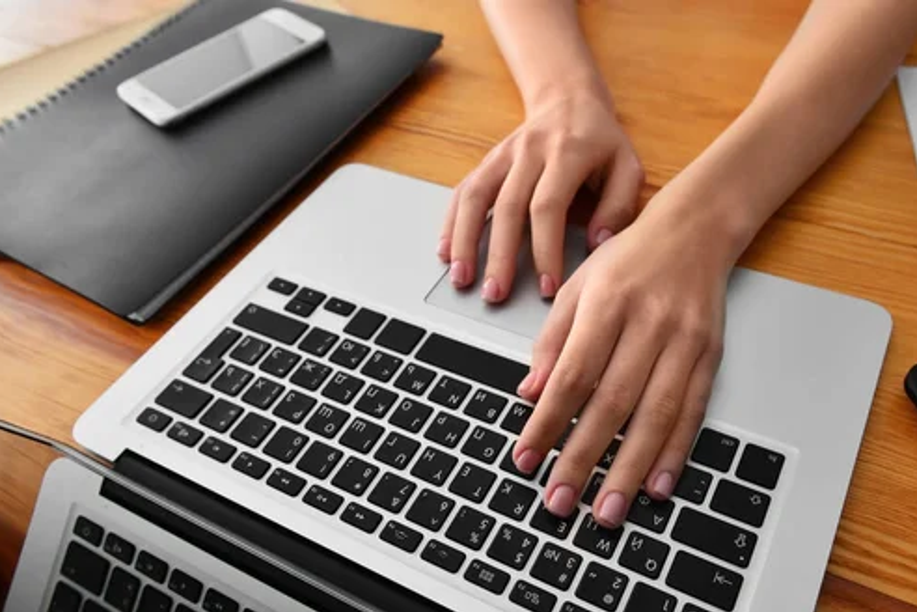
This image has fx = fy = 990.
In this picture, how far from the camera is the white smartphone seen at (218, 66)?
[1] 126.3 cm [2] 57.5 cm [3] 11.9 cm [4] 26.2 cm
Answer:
2
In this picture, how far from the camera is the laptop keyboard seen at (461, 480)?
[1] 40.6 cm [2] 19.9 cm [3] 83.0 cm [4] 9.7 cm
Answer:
1
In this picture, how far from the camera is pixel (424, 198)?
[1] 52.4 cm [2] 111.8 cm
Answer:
1
